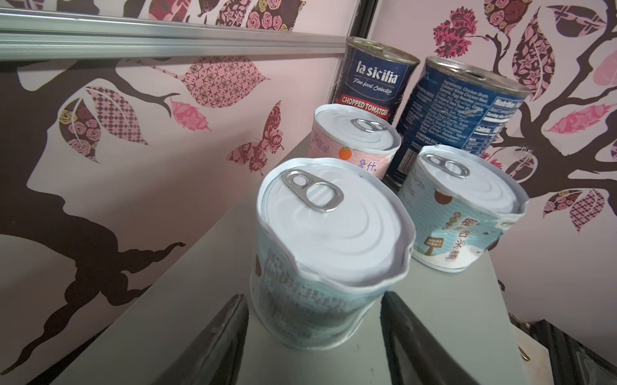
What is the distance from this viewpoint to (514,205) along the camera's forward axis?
0.467 ft

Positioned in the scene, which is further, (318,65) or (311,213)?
(318,65)

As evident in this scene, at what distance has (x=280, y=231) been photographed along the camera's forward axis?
0.09 metres

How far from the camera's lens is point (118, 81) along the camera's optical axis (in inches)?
10.01

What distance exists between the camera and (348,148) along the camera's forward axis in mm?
153

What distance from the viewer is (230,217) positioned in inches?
6.27

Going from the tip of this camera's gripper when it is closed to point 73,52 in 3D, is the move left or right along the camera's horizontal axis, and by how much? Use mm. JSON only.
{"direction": "left", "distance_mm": 214}

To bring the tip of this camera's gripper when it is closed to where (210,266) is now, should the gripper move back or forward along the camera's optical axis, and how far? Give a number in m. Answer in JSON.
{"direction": "forward", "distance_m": 0.036}

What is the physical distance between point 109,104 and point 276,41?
0.822ft

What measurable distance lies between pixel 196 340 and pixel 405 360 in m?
0.07

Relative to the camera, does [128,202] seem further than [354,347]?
Yes

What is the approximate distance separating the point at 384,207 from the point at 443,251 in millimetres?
84

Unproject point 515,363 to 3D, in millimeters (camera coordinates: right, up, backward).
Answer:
(120, -100, -128)

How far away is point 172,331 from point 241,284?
36 millimetres

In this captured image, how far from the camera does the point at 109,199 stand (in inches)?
12.24

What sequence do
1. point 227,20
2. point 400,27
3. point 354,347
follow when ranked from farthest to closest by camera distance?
point 400,27, point 227,20, point 354,347

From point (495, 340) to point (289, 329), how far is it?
133 mm

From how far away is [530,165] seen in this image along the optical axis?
47.2 centimetres

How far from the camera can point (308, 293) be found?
0.08 metres

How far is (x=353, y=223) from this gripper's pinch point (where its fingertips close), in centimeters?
3.9

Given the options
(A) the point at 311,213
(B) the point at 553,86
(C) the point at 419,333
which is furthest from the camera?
(B) the point at 553,86

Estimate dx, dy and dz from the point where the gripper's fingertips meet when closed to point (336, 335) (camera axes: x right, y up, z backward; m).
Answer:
(0.012, -0.016, -0.008)

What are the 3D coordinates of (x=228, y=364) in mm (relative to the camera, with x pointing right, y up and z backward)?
(-31, -61, -78)

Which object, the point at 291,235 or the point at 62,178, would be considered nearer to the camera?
the point at 291,235

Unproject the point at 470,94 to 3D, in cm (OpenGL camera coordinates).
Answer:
(12.1, 6.4, -16.5)

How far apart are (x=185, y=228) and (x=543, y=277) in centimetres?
85.4

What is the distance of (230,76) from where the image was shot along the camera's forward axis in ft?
1.21
